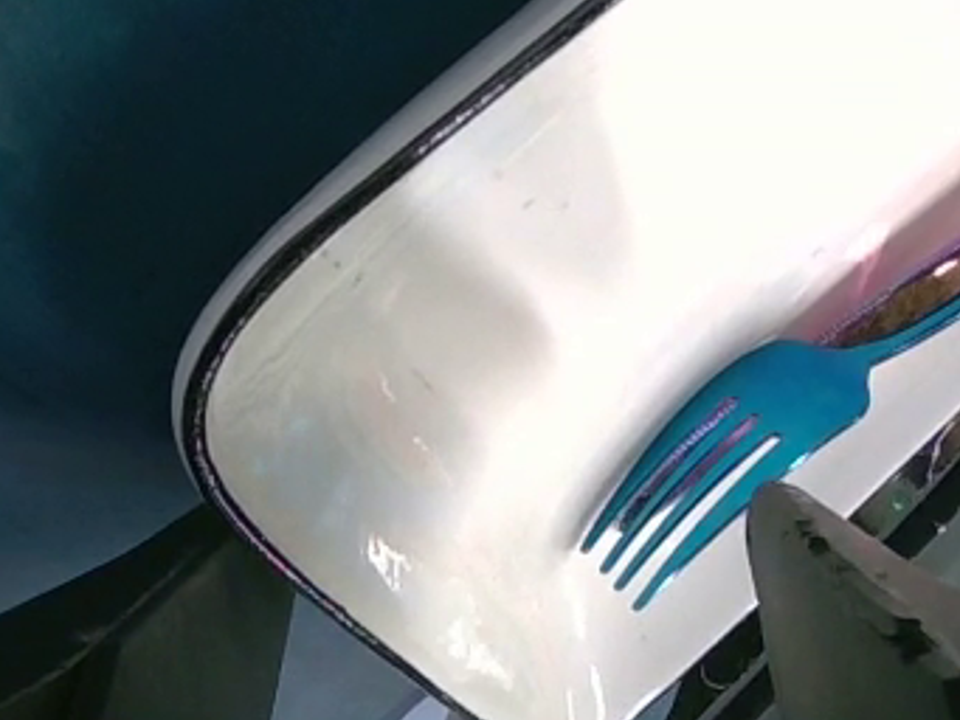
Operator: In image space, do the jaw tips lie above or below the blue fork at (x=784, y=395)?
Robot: The jaw tips appear below the blue fork at (x=784, y=395) in the picture.
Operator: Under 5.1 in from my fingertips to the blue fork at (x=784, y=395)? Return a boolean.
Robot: true
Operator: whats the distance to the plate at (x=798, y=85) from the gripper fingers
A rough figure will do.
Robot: The straight-line distance between the gripper tips and the plate at (x=798, y=85) is 3 in.
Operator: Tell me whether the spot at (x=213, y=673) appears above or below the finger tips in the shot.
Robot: In the shot, the spot at (x=213, y=673) is below the finger tips.
